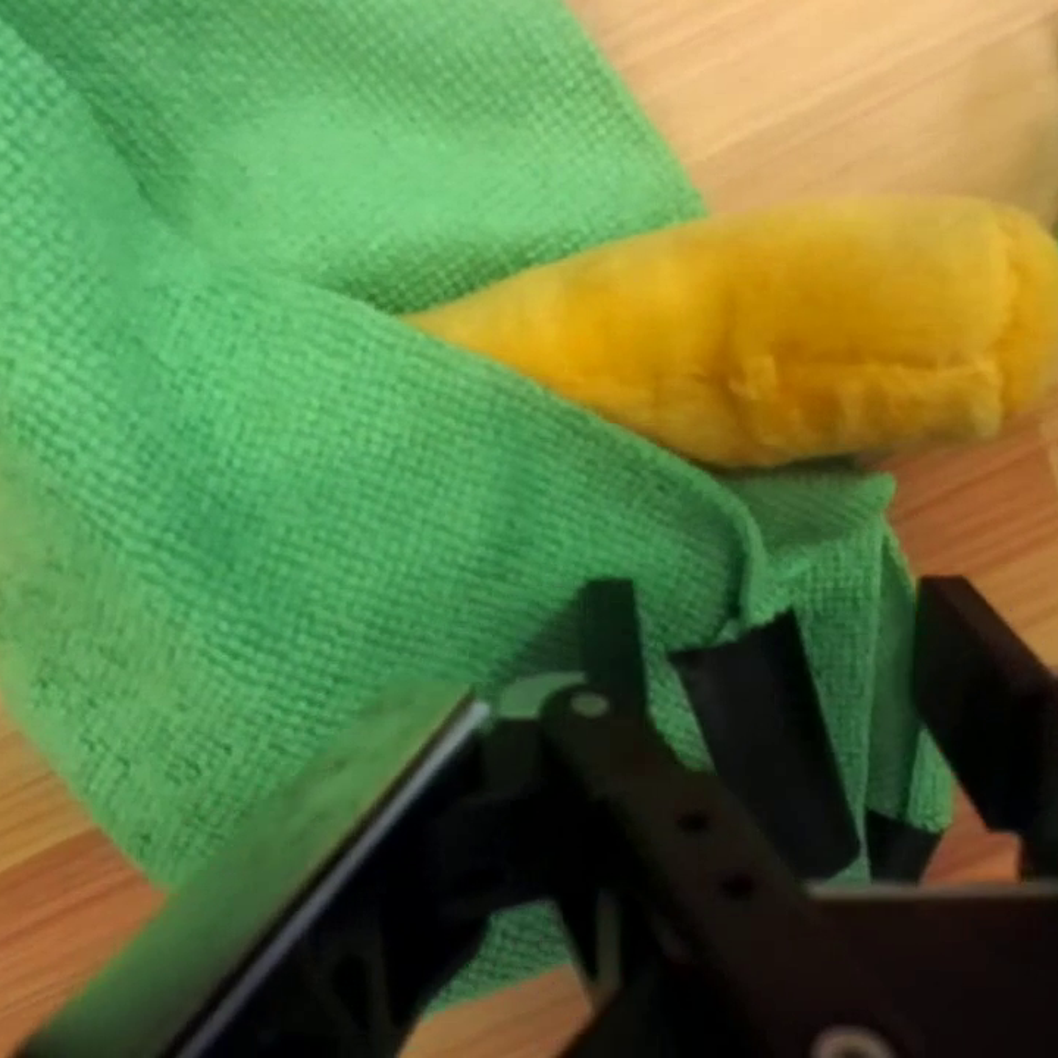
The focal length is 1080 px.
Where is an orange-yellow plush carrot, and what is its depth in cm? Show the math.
Pixel: (830, 329)
Edges: (731, 214), (756, 467)
Size in pixels = sqrt((756 - 731)^2 + (467 - 214)^2) = 254 px
Real size ≈ 3.7 cm
Distance = focal length * real size / size in pixels = 1080 * 3.7 / 254 = 15.7 cm
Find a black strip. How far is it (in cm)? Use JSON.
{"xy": [770, 744], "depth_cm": 17.8}
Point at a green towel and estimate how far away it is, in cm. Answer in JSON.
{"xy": [257, 441], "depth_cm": 15.9}
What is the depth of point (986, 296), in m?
0.14
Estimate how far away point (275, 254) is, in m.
0.16
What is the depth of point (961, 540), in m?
0.19
